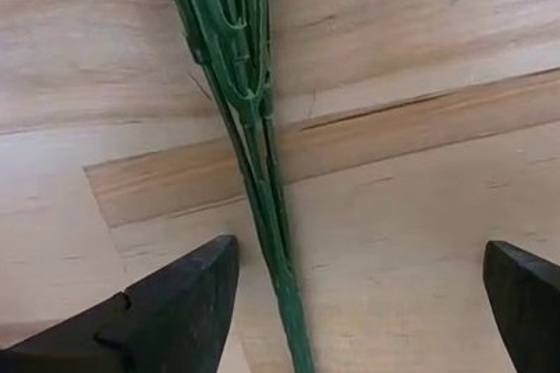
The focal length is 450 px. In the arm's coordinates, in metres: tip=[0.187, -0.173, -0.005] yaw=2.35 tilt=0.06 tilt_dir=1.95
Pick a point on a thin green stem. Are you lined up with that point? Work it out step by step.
Thin green stem: at (276, 221)
Going straight down, the gripper lands at: (367, 256)
Gap right in the picture ≈ -0.022 m
Gap up in the picture ≈ 0.010 m
Picture right, in the arm's axes = (cos(yaw), sin(yaw)) = (cos(2.35), sin(2.35)) = (-0.703, 0.711)
Picture up, in the arm's axes = (-sin(yaw), cos(yaw)) = (-0.711, -0.703)
Move = gap right · picture right + gap up · picture up = -0.022 · (-0.703, 0.711) + 0.010 · (-0.711, -0.703) = (0.008, -0.023) m
New position = tip + move = (0.187, -0.173) + (0.008, -0.023) = (0.195, -0.196) m
Distance to move = √(0.008² + (-0.023)²) = 0.024 m
Lined up (within 0.02 m)? 0.024 ≥ 0.02, so no
